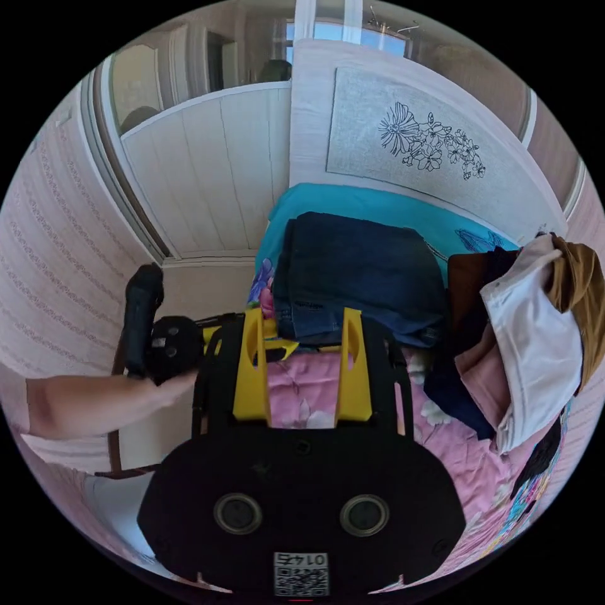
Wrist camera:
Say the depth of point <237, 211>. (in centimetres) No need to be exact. 84cm
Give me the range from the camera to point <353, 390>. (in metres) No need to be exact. 0.07m
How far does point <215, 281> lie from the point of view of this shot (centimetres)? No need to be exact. 116cm
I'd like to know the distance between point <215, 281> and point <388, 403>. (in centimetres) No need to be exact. 130cm
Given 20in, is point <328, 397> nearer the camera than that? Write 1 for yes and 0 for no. 1
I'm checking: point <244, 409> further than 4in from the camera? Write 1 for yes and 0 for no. 0
